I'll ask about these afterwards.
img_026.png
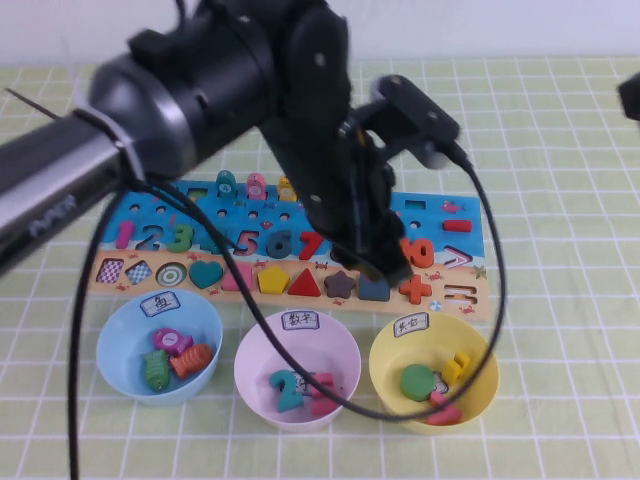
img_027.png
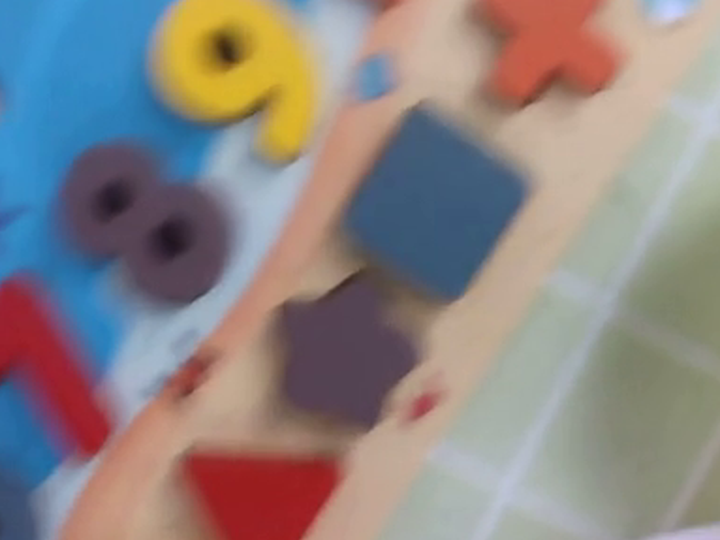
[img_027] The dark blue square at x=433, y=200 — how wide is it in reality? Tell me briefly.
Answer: Looks like 3.3 centimeters.
